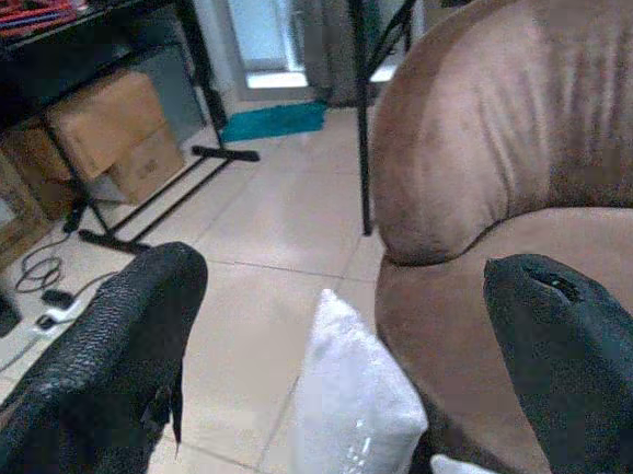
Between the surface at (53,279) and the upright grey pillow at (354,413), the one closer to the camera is the upright grey pillow at (354,413).
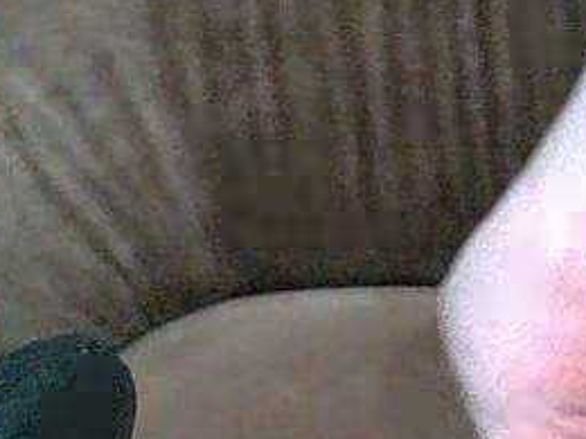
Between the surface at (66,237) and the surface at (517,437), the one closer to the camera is the surface at (517,437).
